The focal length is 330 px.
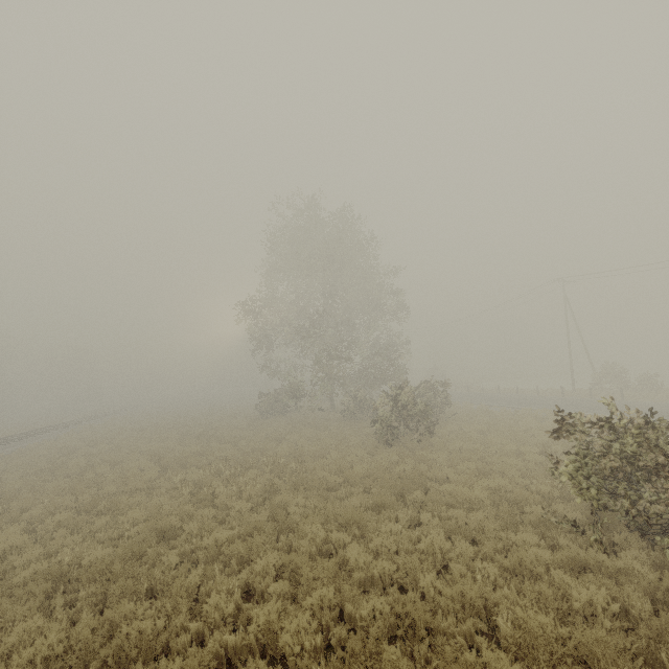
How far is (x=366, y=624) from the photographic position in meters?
5.39

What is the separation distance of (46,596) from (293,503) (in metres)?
5.55

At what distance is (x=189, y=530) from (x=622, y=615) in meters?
8.91

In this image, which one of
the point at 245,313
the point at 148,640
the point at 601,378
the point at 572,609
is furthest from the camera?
the point at 601,378

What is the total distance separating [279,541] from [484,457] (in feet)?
30.8

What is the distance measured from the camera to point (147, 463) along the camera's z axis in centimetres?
1534

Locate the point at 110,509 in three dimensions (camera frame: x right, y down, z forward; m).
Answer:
(-7.29, 5.70, 10.88)

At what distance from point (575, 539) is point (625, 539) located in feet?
2.95

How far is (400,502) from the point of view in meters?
9.73

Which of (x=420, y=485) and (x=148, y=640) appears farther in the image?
(x=420, y=485)

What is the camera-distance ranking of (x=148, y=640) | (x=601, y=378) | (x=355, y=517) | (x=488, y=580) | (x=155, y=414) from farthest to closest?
(x=155, y=414) → (x=601, y=378) → (x=355, y=517) → (x=488, y=580) → (x=148, y=640)

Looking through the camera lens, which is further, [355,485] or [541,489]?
[355,485]

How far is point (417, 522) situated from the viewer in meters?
8.94

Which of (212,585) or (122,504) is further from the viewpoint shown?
(122,504)

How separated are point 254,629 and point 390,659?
2241 millimetres

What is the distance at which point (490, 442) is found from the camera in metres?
15.0

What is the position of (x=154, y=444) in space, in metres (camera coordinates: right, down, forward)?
(-11.56, 7.07, 21.45)

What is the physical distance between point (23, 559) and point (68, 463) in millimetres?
11618

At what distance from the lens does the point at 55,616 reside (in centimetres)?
601

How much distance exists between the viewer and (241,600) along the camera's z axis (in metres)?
5.95

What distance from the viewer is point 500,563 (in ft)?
21.6

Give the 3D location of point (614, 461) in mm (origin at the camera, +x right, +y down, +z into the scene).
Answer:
(5868, 2665, 7020)
